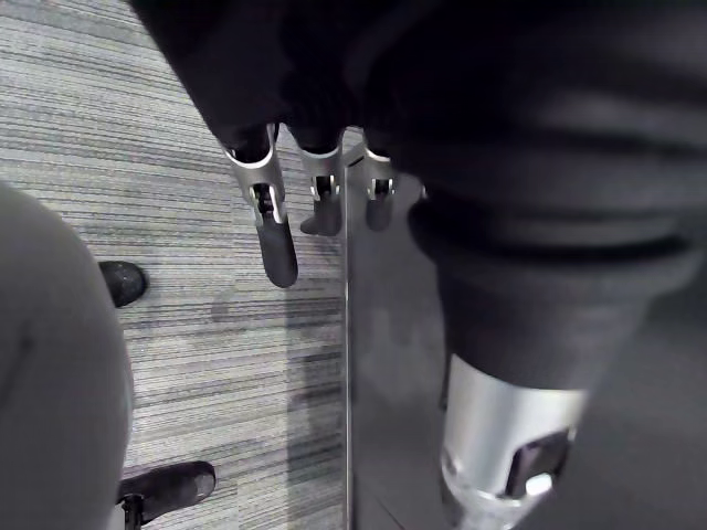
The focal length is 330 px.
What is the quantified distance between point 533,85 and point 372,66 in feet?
0.11

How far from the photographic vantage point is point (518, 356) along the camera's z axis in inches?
2.77

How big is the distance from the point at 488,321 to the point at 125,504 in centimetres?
62.8

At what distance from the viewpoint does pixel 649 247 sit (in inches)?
2.23

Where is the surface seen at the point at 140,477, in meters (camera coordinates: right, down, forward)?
(-0.331, 0.297, 0.502)

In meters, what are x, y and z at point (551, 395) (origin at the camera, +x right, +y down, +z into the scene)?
(0.040, 0.025, 0.071)

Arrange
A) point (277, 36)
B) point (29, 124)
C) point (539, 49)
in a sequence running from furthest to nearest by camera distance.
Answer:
point (29, 124) → point (277, 36) → point (539, 49)

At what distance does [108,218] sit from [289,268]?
45.9 centimetres

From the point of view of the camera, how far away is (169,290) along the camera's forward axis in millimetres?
522

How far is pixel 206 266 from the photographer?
548 millimetres

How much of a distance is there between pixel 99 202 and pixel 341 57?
1.816ft

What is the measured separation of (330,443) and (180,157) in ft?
1.91

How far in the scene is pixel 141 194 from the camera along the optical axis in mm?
501

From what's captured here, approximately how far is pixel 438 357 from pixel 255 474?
475 millimetres

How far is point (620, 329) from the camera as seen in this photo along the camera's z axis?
0.07m

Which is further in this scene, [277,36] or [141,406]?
[141,406]

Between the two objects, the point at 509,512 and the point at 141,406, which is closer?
the point at 509,512

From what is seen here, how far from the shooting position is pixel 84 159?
18.45 inches

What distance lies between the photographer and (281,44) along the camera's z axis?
69mm

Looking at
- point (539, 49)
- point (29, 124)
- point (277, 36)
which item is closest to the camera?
point (539, 49)

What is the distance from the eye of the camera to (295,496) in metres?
0.64

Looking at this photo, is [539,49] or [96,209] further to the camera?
[96,209]

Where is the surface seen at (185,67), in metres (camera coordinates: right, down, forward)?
(-0.041, -0.047, 0.076)
